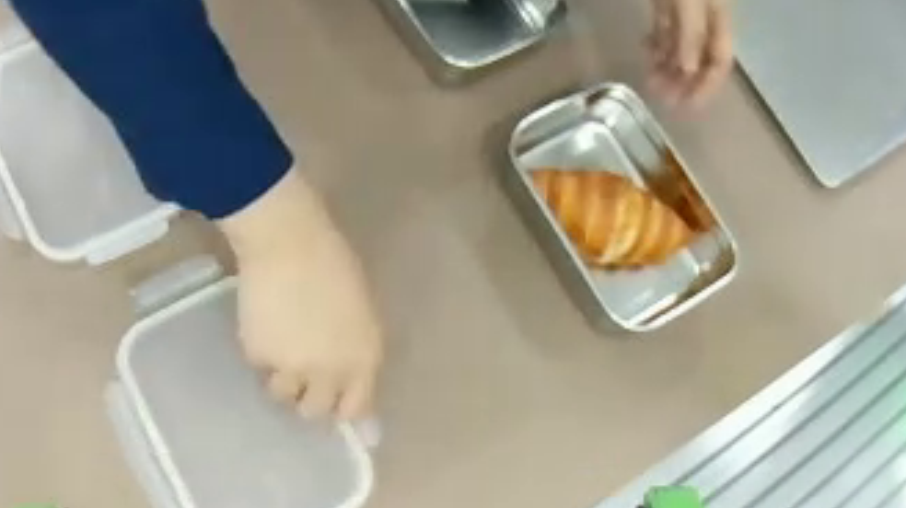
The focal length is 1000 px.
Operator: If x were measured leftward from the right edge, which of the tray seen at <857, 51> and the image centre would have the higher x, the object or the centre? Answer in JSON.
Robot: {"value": "the centre"}
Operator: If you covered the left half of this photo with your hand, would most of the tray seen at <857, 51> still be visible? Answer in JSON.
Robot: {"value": "yes"}
